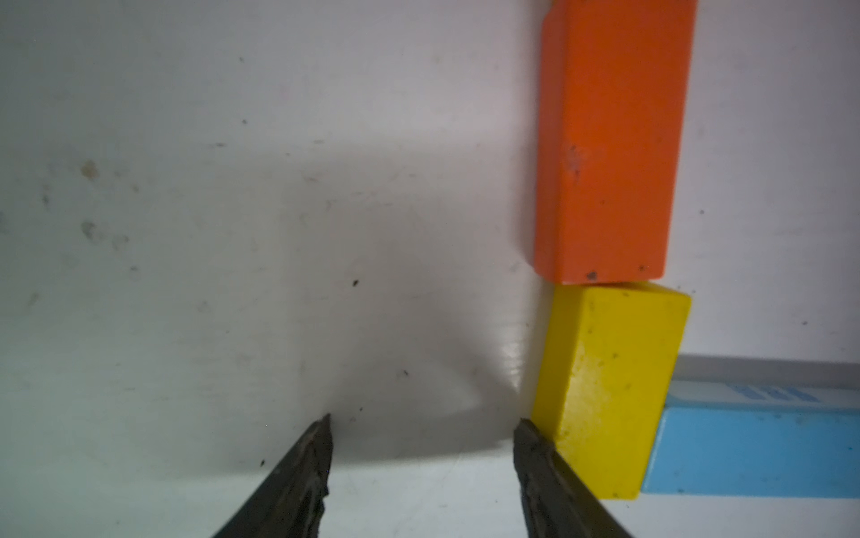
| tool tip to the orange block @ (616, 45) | 4 inches |
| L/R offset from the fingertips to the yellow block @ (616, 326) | right by 2 inches |
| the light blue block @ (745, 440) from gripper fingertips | 4 inches |
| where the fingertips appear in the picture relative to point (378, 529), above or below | above |
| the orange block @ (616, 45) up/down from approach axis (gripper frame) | up by 4 inches |
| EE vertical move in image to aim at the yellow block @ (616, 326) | up |
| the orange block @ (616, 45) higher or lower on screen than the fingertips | higher |
